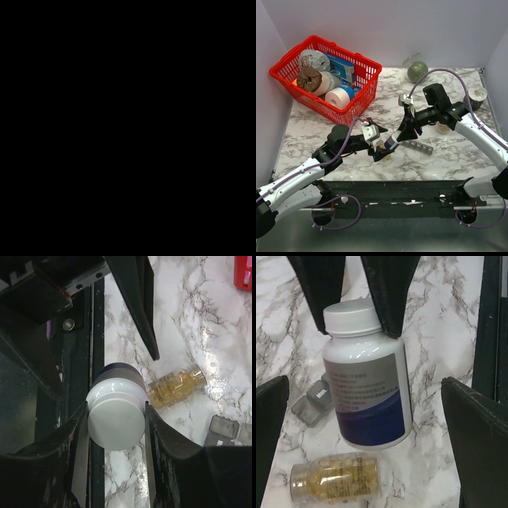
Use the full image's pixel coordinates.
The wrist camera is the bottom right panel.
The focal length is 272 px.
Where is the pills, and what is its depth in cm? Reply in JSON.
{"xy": [335, 479], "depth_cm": 28.5}
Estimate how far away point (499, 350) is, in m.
0.421
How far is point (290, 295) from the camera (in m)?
0.504
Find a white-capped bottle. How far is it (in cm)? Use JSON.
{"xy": [363, 382], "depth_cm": 14.6}
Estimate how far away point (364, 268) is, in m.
0.132
